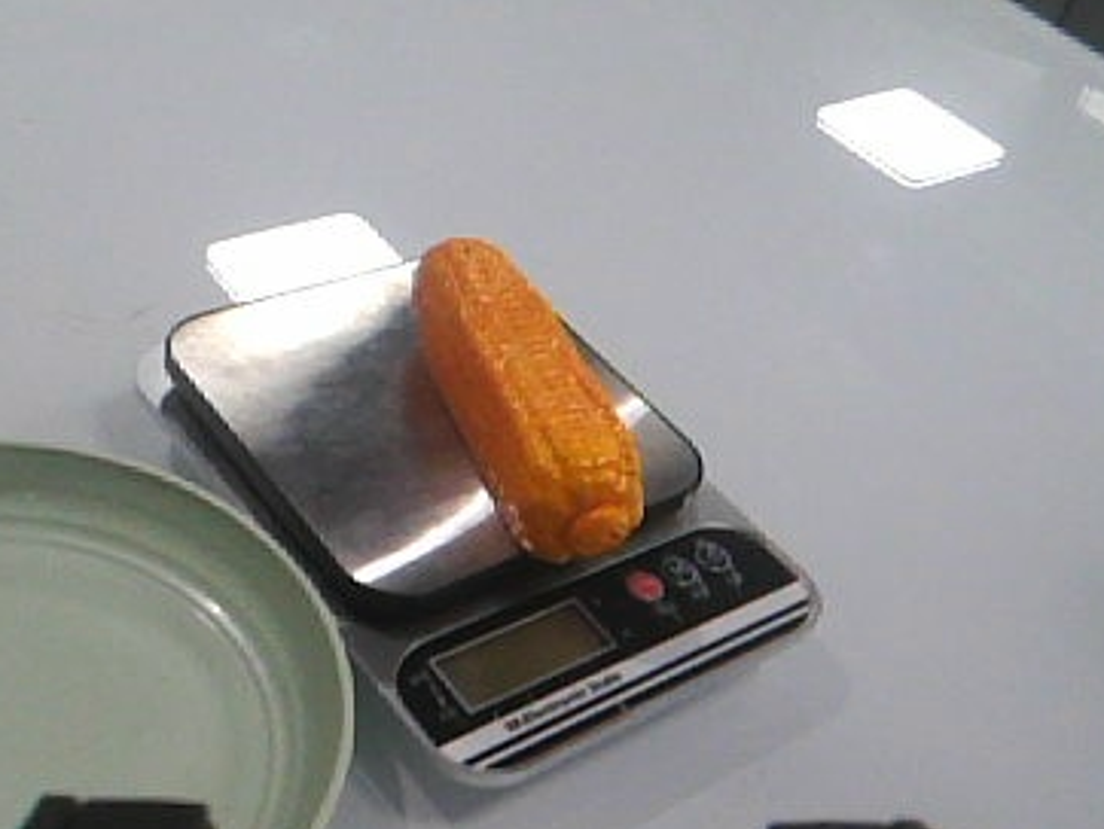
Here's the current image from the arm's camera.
### Where along the depth axis is the scale, counting from the camera?
a) 43.1 centimetres b) 25.1 centimetres c) 127.5 centimetres d) 74.1 centimetres
a

### Does the corn have a width larger than 3 centimetres?
a) No b) Yes
b

### Estimate the true distance between the scale located at column 507, row 656 and the corn located at column 547, row 437.
a) 10.0 centimetres b) 6.5 centimetres c) 15.5 centimetres d) 24.0 centimetres
b

